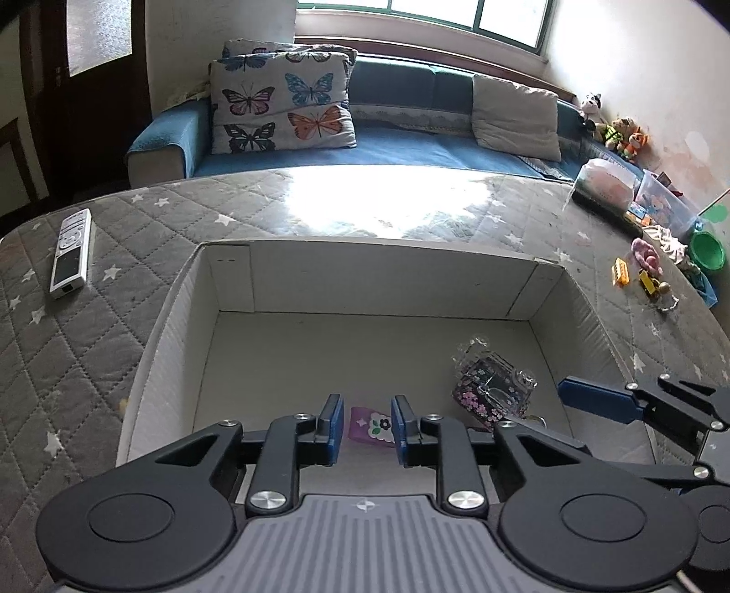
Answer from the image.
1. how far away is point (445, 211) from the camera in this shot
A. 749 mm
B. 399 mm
B.
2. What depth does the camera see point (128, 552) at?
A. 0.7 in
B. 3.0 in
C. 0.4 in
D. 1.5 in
D.
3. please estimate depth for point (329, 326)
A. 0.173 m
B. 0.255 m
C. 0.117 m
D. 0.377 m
B.
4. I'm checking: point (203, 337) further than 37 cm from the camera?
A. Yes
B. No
B.
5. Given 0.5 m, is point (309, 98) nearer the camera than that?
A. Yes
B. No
B.
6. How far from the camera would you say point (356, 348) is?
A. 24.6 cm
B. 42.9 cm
A.
